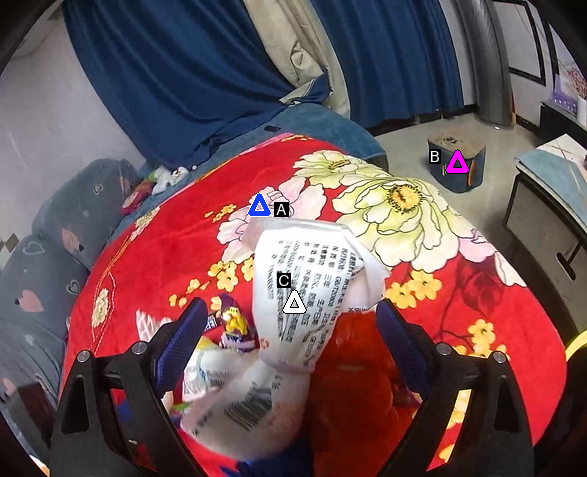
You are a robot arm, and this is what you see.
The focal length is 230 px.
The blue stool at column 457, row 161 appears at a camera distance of 81 cm.
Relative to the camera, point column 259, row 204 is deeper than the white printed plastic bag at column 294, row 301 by 24 cm.
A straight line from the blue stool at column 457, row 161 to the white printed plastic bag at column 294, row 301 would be 112 cm long.
